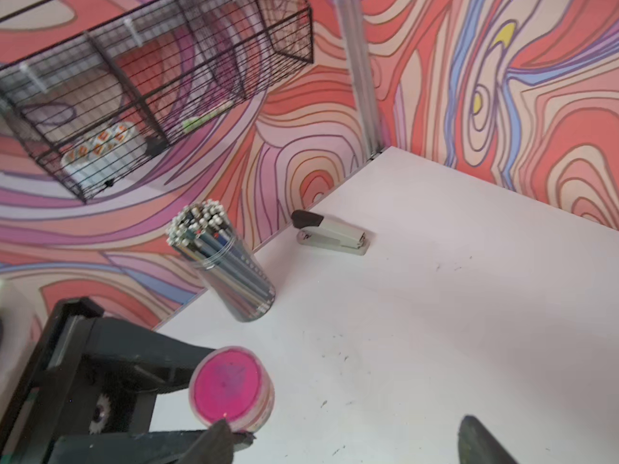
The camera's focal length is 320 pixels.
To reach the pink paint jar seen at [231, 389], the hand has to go left.
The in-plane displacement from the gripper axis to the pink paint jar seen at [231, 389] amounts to 52 mm to the left and 25 mm down.
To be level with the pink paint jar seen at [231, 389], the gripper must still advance 38 mm.
